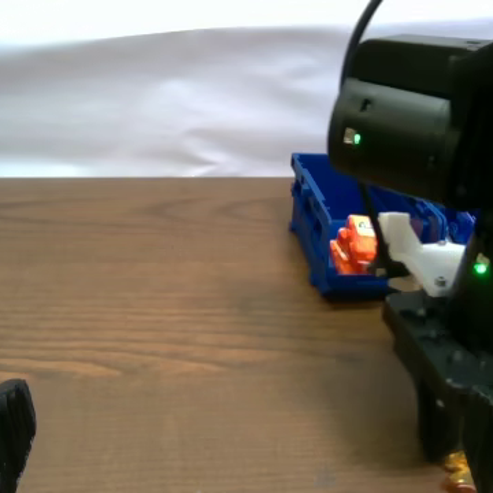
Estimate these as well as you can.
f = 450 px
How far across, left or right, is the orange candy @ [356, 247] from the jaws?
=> right 87 mm
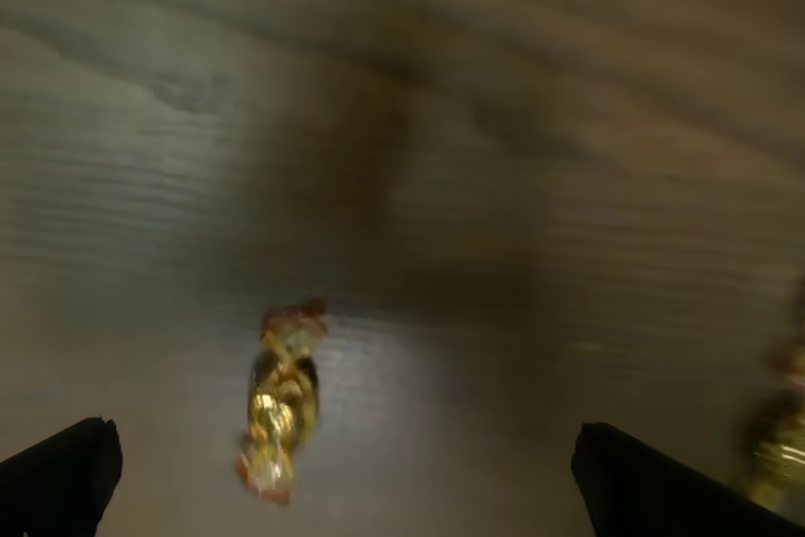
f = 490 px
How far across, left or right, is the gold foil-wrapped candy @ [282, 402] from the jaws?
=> left 20 mm
